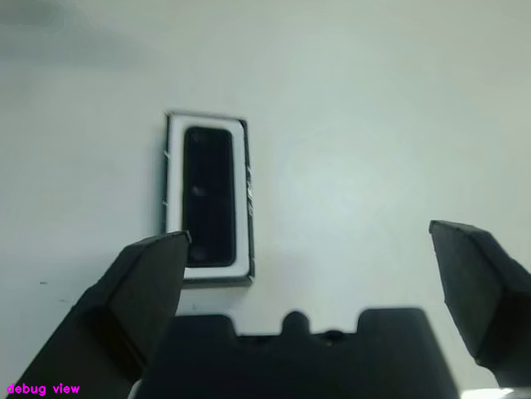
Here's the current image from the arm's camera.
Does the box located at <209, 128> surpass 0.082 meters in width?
no
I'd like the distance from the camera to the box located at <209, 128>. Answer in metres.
The camera sees the box located at <209, 128> at a depth of 0.192 meters.
